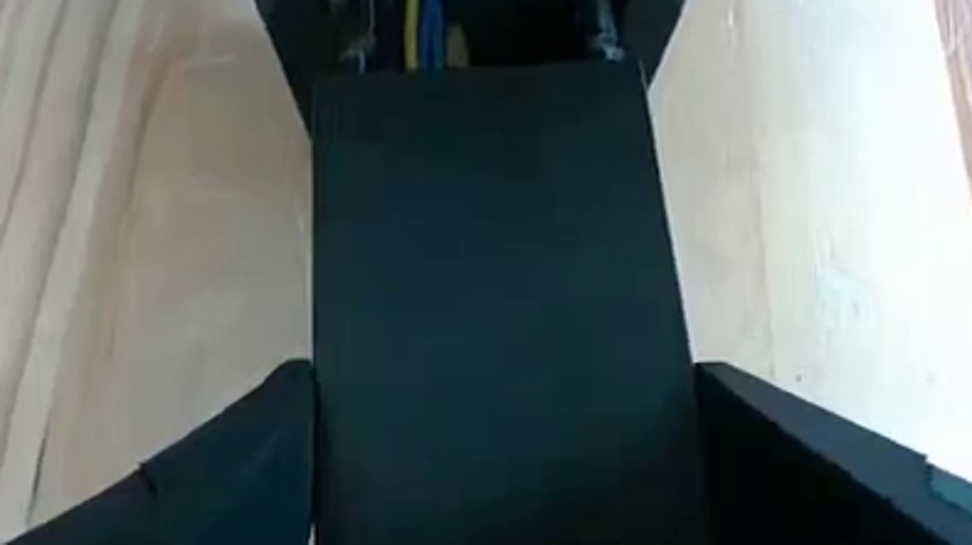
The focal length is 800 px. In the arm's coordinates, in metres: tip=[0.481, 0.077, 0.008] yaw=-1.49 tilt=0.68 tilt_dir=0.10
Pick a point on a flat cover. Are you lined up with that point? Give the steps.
Flat cover: at (499, 373)
Spot straight below the gripper: (537, 411)
Offset right in the picture ≈ -0.006 m
Offset up in the picture ≈ 0.001 m
Picture right, in the arm's axes = (cos(yaw), sin(yaw)) = (cos(-1.49), sin(-1.49)) = (0.081, -0.997)
Picture up, in the arm's axes = (-sin(yaw), cos(yaw)) = (0.997, 0.081)
Move = offset right · picture right + offset up · picture up = -0.006 · (0.081, -0.997) + 0.001 · (0.997, 0.081) = (0.001, 0.006) m
New position = tip + move = (0.481, 0.077) + (0.001, 0.006) = (0.482, 0.083) m
Distance to move = √(0.001² + 0.006²) = 0.006 m
Lined up (within 0.02 m)? 0.006 < 0.02, so yes
